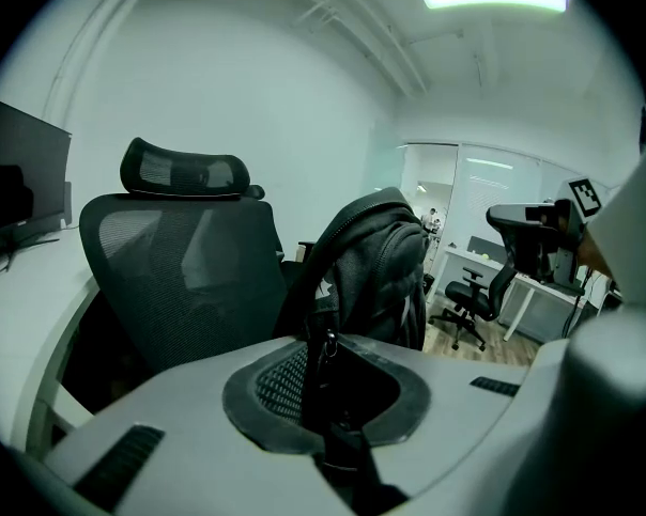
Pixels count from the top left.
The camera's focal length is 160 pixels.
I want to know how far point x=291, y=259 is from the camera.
Around 1.89 meters
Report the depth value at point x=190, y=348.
Around 0.26 meters
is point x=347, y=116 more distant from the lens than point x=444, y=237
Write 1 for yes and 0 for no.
0
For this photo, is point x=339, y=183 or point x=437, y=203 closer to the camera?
Point x=339, y=183
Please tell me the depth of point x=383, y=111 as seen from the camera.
Around 2.10 meters
